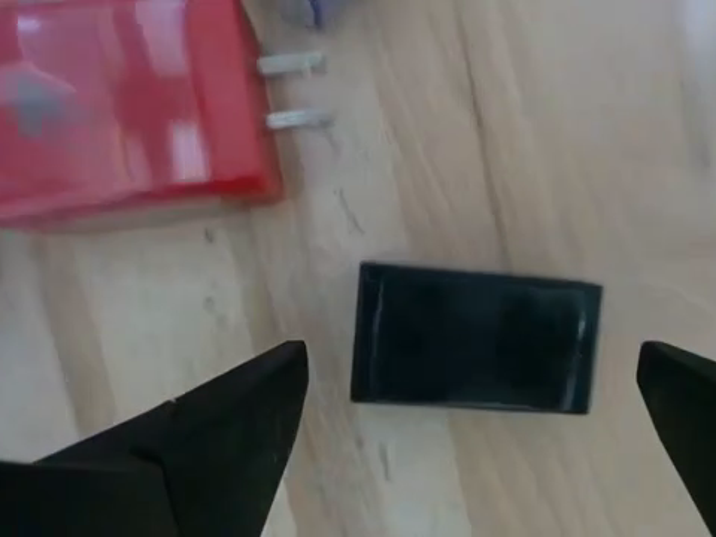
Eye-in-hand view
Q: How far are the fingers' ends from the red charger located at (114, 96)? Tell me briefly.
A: About 3.8 inches straight-line.
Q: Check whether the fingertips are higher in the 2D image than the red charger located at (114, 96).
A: No.
